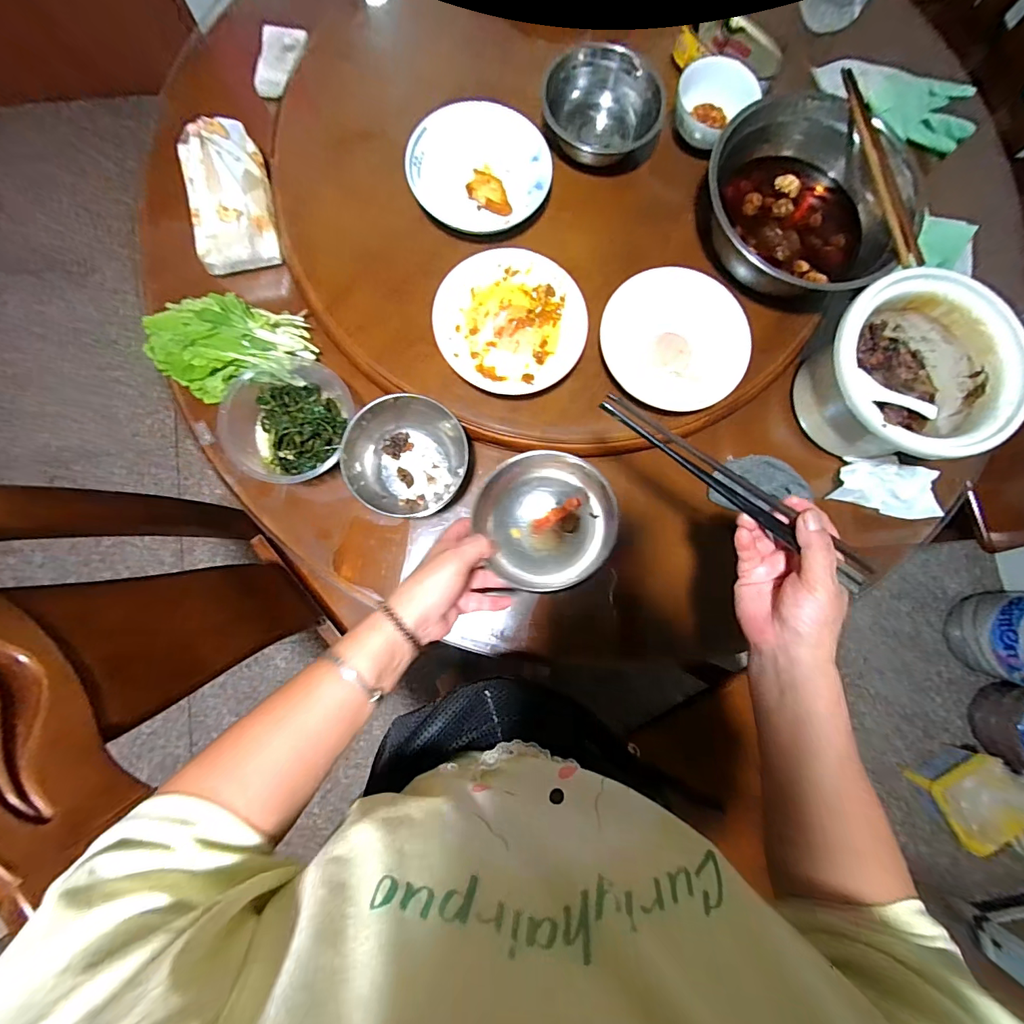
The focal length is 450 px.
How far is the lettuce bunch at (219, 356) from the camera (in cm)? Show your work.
Endpoints: (154, 366), (309, 325)
Physical size: about 19.7 cm
Apparent size = sqrt((309 - 154)^2 + (366 - 325)^2) = 160 px
Depth = focal length * physical size / apparent size = 450 * 19.7 / 160 = 55.4 cm
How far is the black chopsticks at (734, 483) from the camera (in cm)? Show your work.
Endpoints: (602, 401), (869, 584)
Physical size: about 25.5 cm
Apparent size = sqrt((869 - 602)^2 + (584 - 401)^2) = 324 px
Depth = focal length * physical size / apparent size = 450 * 25.5 / 324 = 35.4 cm
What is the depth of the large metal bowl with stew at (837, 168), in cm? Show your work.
Endpoints: (708, 195), (918, 195)
Physical size: about 26.0 cm
Apparent size = 918 - 708 = 210 px
Depth = focal length * physical size / apparent size = 450 * 26.0 / 210 = 55.7 cm
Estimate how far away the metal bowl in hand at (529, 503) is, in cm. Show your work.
Endpoints: (471, 519), (618, 519)
Physical size: about 13.5 cm
Apparent size = 618 - 471 = 147 px
Depth = focal length * physical size / apparent size = 450 * 13.5 / 147 = 41.3 cm
